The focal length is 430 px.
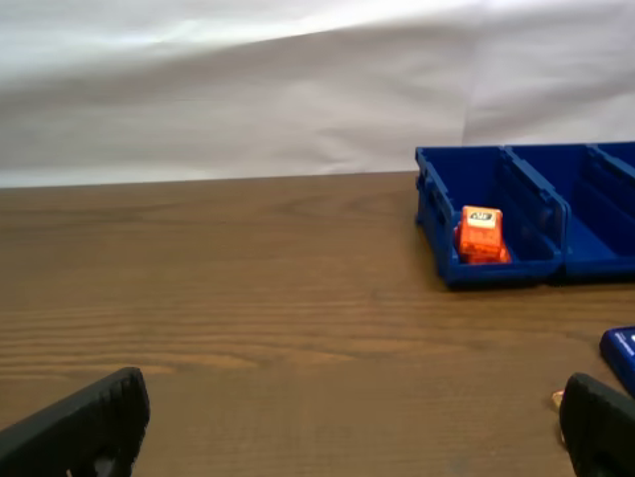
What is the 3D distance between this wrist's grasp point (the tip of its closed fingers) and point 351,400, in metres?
0.21

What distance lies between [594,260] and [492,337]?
0.387 ft

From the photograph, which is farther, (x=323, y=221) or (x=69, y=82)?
(x=69, y=82)

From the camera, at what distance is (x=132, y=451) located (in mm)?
97

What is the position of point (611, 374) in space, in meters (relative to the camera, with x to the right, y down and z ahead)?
(0.212, 0.098, 0.293)

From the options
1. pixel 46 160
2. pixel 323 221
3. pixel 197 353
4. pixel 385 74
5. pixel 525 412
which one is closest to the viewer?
pixel 525 412

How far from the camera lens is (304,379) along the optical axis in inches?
12.21

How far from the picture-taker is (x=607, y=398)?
3.00 inches

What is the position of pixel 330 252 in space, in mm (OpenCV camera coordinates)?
(14, 15, 448)

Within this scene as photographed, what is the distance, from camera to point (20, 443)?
6.9cm

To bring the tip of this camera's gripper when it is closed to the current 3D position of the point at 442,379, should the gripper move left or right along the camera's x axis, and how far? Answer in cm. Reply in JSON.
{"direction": "right", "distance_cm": 8.3}

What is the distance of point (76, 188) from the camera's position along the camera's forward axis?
613 mm

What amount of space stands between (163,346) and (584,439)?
1.056 ft

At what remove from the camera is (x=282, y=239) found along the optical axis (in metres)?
0.48

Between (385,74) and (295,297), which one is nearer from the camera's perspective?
(295,297)

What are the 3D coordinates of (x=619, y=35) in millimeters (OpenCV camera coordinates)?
(383, -257, 514)

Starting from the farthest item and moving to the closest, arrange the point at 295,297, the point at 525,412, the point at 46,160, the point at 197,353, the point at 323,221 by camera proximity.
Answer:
the point at 46,160, the point at 323,221, the point at 295,297, the point at 197,353, the point at 525,412

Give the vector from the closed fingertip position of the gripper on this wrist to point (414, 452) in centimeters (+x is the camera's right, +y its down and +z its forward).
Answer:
(5.3, 9.4, 16.0)

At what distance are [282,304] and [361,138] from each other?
29.8 centimetres

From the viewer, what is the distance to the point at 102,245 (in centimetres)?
48.3

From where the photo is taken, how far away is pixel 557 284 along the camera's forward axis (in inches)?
15.02

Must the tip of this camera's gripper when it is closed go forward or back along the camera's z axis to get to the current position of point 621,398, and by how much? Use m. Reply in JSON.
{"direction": "back", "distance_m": 0.020}

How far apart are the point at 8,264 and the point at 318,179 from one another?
1.209ft

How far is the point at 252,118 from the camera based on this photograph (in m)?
0.58

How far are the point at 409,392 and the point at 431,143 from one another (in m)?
0.39

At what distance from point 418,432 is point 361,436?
36mm
